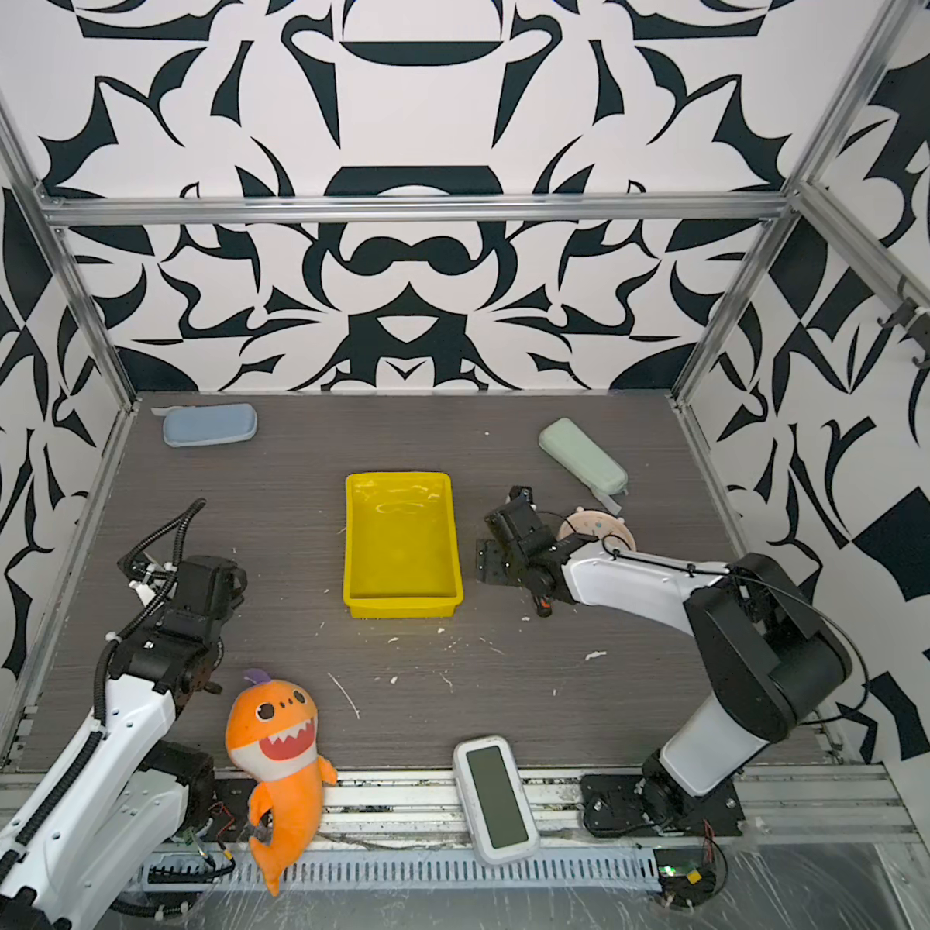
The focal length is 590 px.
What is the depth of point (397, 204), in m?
0.958
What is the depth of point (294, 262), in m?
1.054
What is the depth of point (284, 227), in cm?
99.7
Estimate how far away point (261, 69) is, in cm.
81.3
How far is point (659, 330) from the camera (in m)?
1.168
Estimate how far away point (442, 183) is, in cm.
94.2
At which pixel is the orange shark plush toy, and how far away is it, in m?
(271, 730), 0.735 m
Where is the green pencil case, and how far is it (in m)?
(597, 470), 1.085 m
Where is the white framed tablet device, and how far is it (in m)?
(497, 807), 0.714 m
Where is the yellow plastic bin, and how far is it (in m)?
(401, 557), 1.004 m
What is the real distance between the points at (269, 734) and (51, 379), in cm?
70.2
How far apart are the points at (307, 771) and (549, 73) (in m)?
0.980
